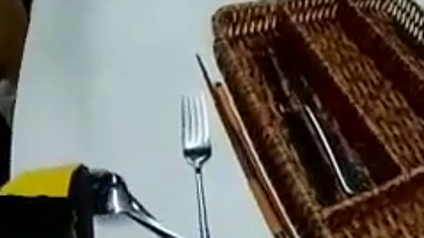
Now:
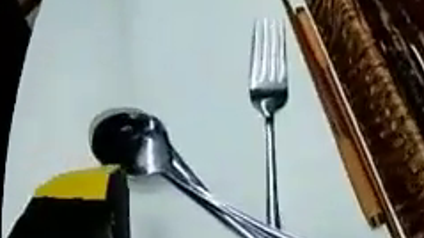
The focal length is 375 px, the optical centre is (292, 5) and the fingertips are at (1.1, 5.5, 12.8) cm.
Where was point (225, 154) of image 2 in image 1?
[168, 195]
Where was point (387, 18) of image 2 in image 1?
[287, 85]
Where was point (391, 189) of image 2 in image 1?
[290, 213]
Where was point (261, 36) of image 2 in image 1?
[188, 109]
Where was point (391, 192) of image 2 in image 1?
[290, 215]
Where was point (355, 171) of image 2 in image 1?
[263, 202]
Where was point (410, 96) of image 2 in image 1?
[306, 144]
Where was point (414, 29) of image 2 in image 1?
[310, 91]
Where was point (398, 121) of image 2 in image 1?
[288, 165]
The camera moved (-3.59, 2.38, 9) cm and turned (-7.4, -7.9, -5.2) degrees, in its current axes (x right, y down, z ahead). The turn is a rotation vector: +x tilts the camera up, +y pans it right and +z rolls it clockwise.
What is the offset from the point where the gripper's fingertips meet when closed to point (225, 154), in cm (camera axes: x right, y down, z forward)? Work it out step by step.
In image 1: (168, 195)
Lens distortion: too large to triangulate
Depth ≈ 21.9 cm
Right of the camera ≈ -4.1 cm
Down from the camera ≈ 9.3 cm
From the fingertips = (right, down, depth) - fingertips = (-4.1, 9.3, 21.9) - (1.1, 5.5, 12.8) = (-5.2, 3.8, 9.1) cm
Between the fingers? no
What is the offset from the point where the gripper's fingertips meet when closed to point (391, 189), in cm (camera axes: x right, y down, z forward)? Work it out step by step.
In image 1: (290, 213)
Lens distortion: too large to triangulate
Depth ≈ 19.3 cm
Right of the camera ≈ 5.7 cm
Down from the camera ≈ 10.6 cm
From the fingertips = (right, down, depth) - fingertips = (5.7, 10.6, 19.3) - (1.1, 5.5, 12.8) = (4.6, 5.1, 6.5) cm
Between the fingers? no
